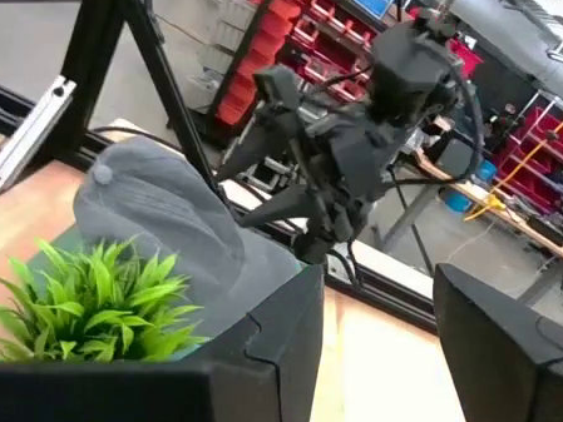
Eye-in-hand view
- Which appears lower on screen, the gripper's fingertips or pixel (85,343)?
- Pixel (85,343)
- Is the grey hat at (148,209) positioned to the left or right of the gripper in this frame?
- Left
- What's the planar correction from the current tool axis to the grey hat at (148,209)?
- 6.7 in to the left / 2.5 in down
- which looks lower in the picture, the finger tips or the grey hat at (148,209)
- The finger tips
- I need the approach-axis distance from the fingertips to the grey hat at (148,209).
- 8.9 in
